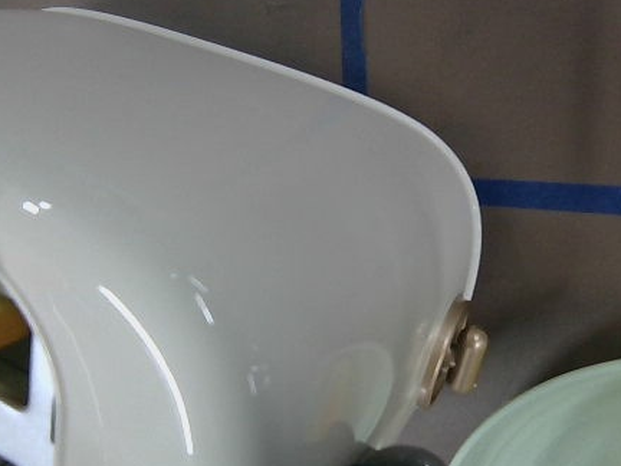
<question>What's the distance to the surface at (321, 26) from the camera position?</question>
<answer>26.0 centimetres</answer>
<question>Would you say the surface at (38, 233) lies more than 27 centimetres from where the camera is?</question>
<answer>no</answer>
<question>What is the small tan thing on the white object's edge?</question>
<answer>A knob</answer>
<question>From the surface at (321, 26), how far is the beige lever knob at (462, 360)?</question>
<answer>13.8 centimetres</answer>
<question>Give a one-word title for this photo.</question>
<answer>Appliance</answer>
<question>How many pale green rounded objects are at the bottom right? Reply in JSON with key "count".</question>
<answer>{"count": 1}</answer>
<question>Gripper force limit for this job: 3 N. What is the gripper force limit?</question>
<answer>The gripper force limit is 3 N.</answer>
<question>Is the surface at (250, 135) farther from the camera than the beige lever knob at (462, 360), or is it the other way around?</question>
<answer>the beige lever knob at (462, 360)</answer>
